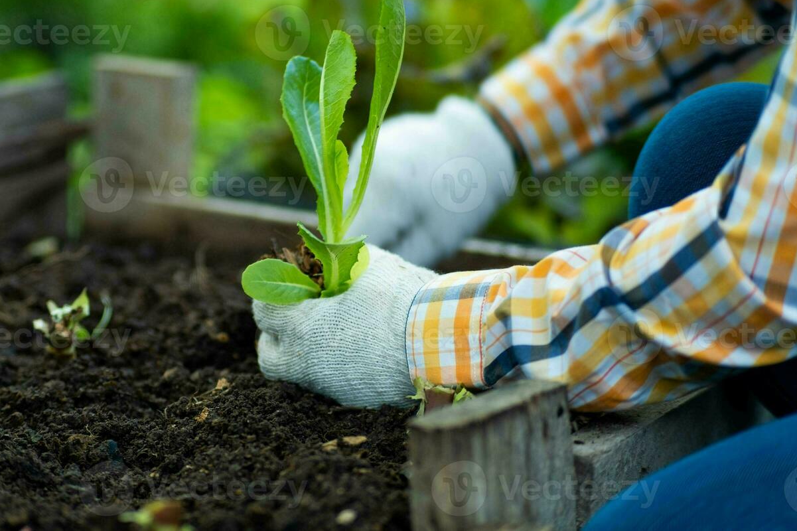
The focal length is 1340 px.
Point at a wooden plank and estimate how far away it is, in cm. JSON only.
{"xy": [652, 441], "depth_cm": 75.7}
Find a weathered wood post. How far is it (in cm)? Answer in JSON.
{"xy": [137, 145], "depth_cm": 118.4}
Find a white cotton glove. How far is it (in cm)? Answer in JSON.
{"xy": [347, 337], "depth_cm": 77.5}
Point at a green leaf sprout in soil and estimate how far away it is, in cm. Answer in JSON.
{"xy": [332, 158], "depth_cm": 78.8}
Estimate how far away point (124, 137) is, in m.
1.19
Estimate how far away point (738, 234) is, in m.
0.66
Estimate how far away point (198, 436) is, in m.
0.76
